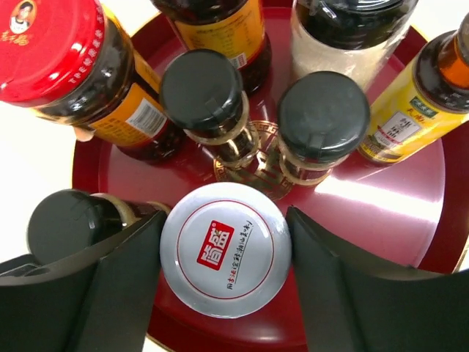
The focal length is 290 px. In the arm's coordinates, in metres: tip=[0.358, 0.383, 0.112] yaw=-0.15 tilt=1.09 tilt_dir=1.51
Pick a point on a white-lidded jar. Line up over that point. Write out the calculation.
White-lidded jar: pixel (226, 249)
Going straight down, the gripper lands at: (226, 215)
Gap right in the picture ≈ 0.006 m
Gap up in the picture ≈ -0.016 m
Picture right, in the arm's axes = (cos(yaw), sin(yaw)) = (cos(-0.15), sin(-0.15)) = (0.989, -0.149)
Picture up, in the arm's axes = (-sin(yaw), cos(yaw)) = (0.149, 0.989)
Move = gap right · picture right + gap up · picture up = 0.006 · (0.989, -0.149) + (-0.016) · (0.149, 0.989) = (0.004, -0.017) m
Target = tip + move = (0.358, 0.383) + (0.004, -0.017) = (0.362, 0.366) m
Distance to move = √(0.004² + (-0.017)²) = 0.017 m
Lined up before moving (within 0.02 m)? 0.017 < 0.02, so yes
